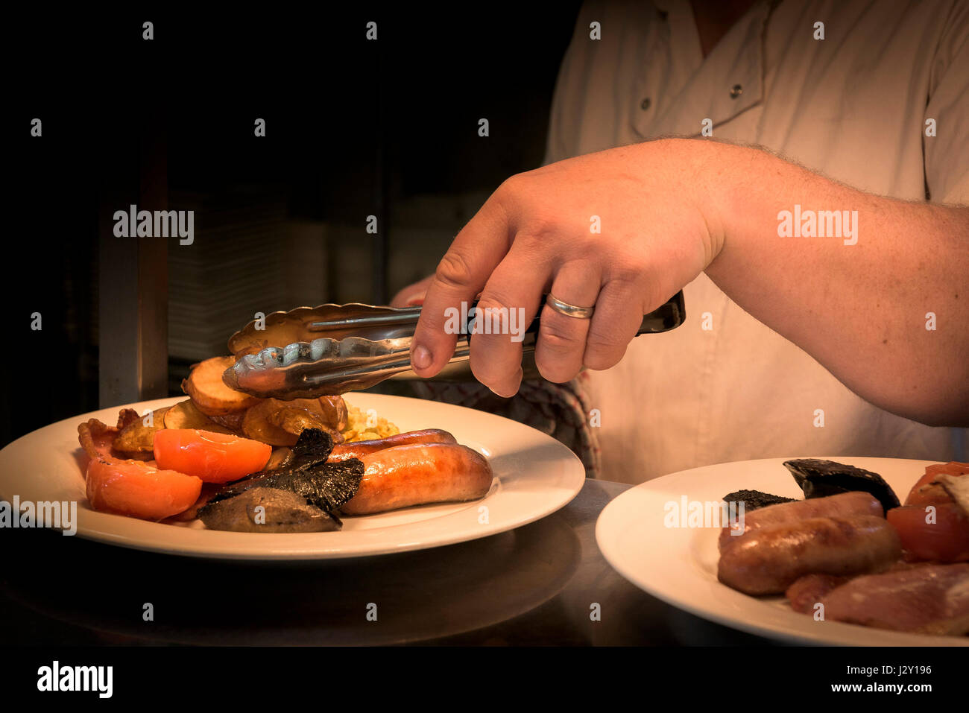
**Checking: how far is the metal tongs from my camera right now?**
26.1 inches

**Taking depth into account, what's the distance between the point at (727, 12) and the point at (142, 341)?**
22.2 inches

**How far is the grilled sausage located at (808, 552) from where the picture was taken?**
21.6 inches

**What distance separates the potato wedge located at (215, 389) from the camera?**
27.5 inches

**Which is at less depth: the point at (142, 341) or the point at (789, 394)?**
the point at (142, 341)

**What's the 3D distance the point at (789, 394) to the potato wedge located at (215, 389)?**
20.7 inches

